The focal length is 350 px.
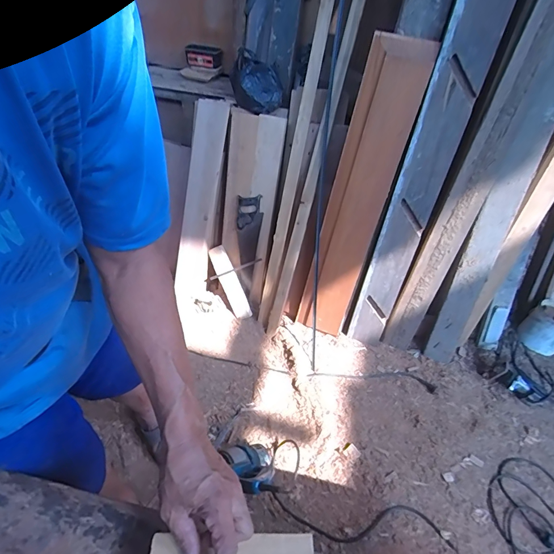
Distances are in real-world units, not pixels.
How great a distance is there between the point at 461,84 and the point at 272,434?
1173 mm

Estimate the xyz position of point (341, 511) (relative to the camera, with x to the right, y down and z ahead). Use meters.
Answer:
(0.194, 0.700, 1.050)

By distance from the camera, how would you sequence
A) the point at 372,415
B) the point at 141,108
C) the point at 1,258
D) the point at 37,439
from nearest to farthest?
1. the point at 1,258
2. the point at 141,108
3. the point at 37,439
4. the point at 372,415

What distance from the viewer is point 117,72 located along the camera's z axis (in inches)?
9.94

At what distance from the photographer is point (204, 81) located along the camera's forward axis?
1374 mm

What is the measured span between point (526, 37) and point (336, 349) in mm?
1103

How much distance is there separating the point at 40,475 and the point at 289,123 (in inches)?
46.17

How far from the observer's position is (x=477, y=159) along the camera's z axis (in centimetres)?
103.6

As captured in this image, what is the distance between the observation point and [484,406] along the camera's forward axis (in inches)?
53.20

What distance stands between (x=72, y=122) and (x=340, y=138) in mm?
999

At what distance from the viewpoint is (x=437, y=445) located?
122.2cm

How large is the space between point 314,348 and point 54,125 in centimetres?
128.0

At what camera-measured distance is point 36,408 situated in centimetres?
49.7

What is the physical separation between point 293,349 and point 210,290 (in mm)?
474

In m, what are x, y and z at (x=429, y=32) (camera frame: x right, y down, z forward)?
(0.379, -0.609, 0.876)

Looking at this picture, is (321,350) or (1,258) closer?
(1,258)

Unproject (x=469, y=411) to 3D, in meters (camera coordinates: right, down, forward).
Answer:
(0.727, 0.506, 1.329)

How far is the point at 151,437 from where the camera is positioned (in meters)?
1.092

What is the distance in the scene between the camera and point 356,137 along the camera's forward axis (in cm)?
106.7

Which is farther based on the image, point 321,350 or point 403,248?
point 321,350

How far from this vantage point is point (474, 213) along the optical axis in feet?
3.773

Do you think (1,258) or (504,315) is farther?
(504,315)

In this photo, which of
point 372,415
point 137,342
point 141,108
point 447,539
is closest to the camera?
point 141,108
